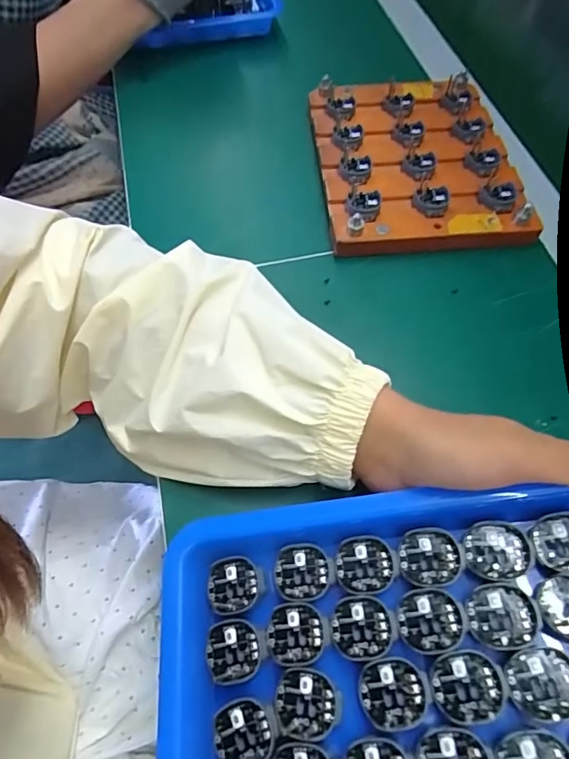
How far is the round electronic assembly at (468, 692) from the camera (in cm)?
19.6
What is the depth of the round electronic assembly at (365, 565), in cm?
22.5
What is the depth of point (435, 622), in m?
0.21
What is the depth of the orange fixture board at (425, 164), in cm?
39.2
